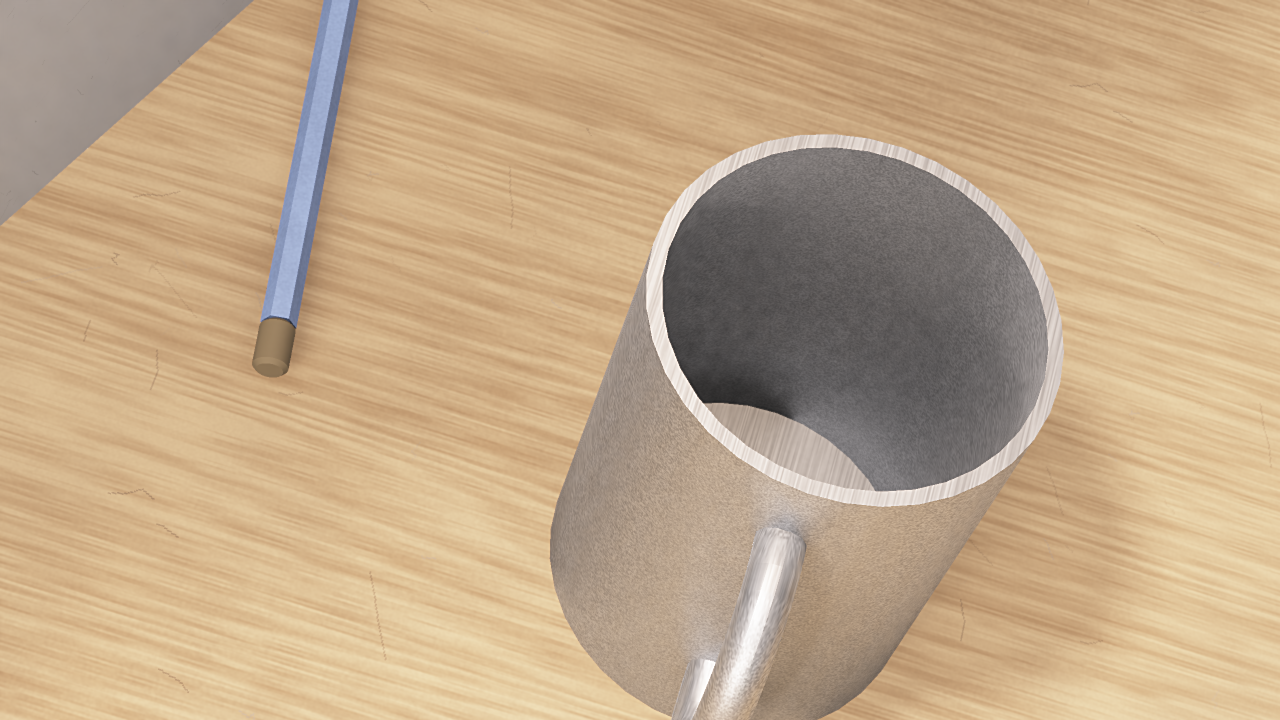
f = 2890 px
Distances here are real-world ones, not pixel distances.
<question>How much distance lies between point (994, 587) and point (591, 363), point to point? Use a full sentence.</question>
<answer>Measured in 3D, the distance from point (994, 587) to point (591, 363) is 10.1 centimeters.</answer>
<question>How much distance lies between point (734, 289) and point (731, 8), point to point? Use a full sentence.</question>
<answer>Measured in 3D, the distance from point (734, 289) to point (731, 8) is 12.7 centimeters.</answer>
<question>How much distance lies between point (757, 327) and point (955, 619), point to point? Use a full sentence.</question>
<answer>Measured in 3D, the distance from point (757, 327) to point (955, 619) is 7.9 centimeters.</answer>
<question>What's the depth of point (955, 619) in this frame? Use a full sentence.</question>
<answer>The range from the camera to point (955, 619) is 62.7 centimeters.</answer>
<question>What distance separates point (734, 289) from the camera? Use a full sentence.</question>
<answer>From the viewpoint of this photo, point (734, 289) is 59.3 centimeters away.</answer>
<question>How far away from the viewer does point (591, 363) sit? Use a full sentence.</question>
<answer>In this image, the depth of point (591, 363) is roughly 64.1 centimeters.</answer>
